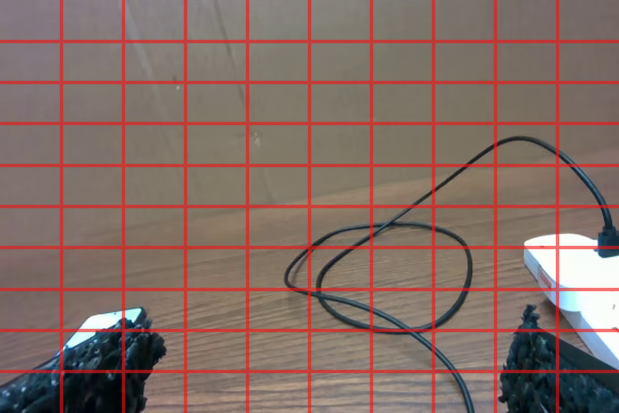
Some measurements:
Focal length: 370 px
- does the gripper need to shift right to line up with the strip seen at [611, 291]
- Yes.
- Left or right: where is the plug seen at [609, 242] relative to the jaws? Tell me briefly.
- Looks like right.
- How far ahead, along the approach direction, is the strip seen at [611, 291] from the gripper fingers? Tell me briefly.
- About 0.149 m, forward only.
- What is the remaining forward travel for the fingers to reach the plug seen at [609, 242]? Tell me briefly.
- 0.169 m forward.
